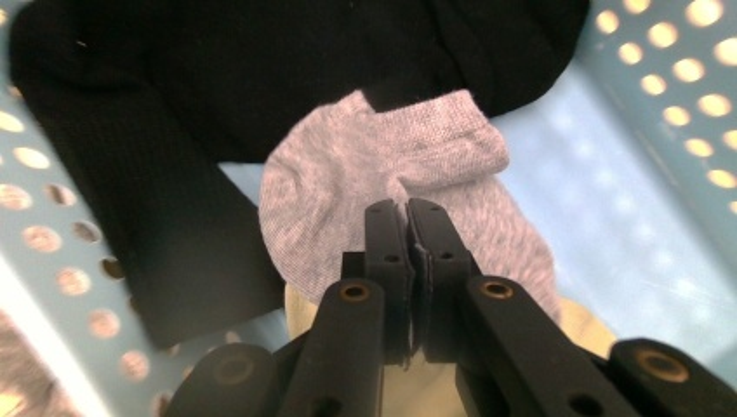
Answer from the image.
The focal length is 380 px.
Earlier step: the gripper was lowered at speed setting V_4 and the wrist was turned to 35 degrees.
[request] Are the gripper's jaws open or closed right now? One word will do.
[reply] Closed
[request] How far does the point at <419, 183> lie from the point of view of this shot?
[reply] 13.5 centimetres
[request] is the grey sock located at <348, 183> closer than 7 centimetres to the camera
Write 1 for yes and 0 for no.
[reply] 0
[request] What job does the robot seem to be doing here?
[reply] It seems to be picking up a grey sock from among the laundry in a basket.
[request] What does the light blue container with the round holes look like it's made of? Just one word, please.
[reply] Plastic
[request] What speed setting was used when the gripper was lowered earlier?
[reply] The gripper was lowered at speed setting V_4.
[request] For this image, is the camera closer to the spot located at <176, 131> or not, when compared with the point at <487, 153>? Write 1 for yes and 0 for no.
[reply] 0
